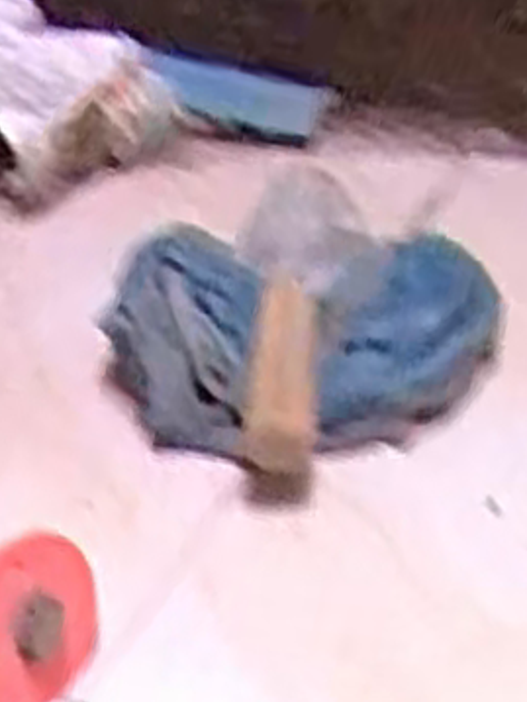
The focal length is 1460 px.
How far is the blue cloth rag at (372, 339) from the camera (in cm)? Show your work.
Edges: (98, 323), (499, 337)
Actual size ~ 20.6 cm
Apparent size = sqrt((499 - 98)**2 + (337 - 323)**2) = 401 px
Distance = focal length * actual size / apparent size = 1460 * 20.6 / 401 = 75.0 cm
